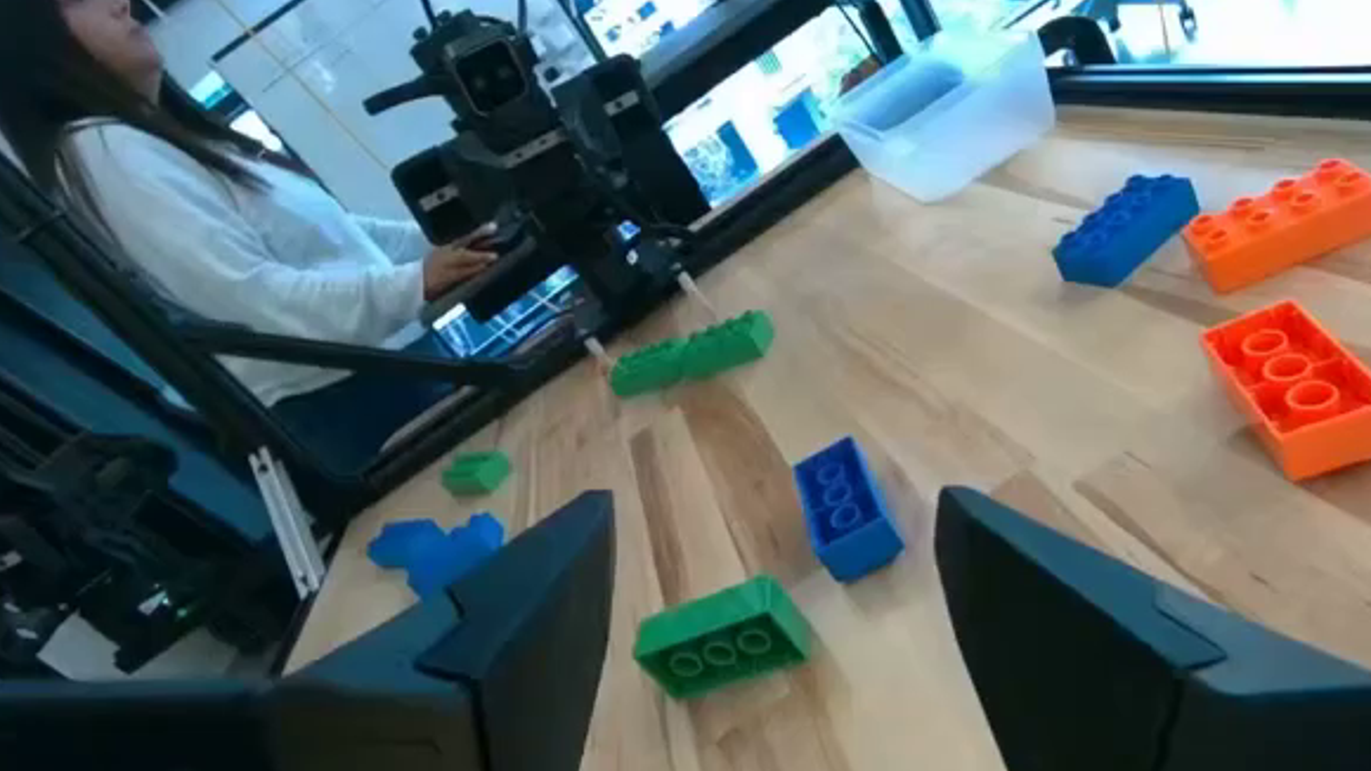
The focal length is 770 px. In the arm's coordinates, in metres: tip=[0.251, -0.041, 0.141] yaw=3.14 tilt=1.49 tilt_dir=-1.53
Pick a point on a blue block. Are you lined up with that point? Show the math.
Blue block: pixel (852, 530)
Where the gripper would land if lowered vertically: below the picture
Error right in the picture ≈ -0.026 m
Error up in the picture ≈ 0.162 m
Picture right, in the arm's axes = (cos(yaw), sin(yaw)) = (cos(3.14), sin(3.14)) = (-1.000, 0.002)
Picture up, in the arm's axes = (-sin(yaw), cos(yaw)) = (-0.002, -1.000)
Move = error right · picture right + error up · picture up = -0.026 · (-1.000, 0.002) + 0.162 · (-0.002, -1.000) = (0.026, -0.162) m
Target = tip + move = (0.251, -0.041) + (0.026, -0.162) = (0.277, -0.203) m
Distance to move = √(0.026² + (-0.162)²) = 0.164 m
Lined up (within 0.02 m)? 0.164 ≥ 0.02, so no
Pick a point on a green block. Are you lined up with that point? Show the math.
Green block: pixel (726, 637)
Where the gripper would land if lowered vertically: below the picture
Error right in the picture ≈ -0.085 m
Error up in the picture ≈ 0.135 m
Picture right, in the arm's axes = (cos(yaw), sin(yaw)) = (cos(3.14), sin(3.14)) = (-1.000, 0.002)
Picture up, in the arm's axes = (-sin(yaw), cos(yaw)) = (-0.002, -1.000)
Move = error right · picture right + error up · picture up = -0.085 · (-1.000, 0.002) + 0.135 · (-0.002, -1.000) = (0.085, -0.135) m
Target = tip + move = (0.251, -0.041) + (0.085, -0.135) = (0.336, -0.176) m
Distance to move = √(0.085² + (-0.135)²) = 0.160 m
Lined up (within 0.02 m)? 0.160 ≥ 0.02, so no
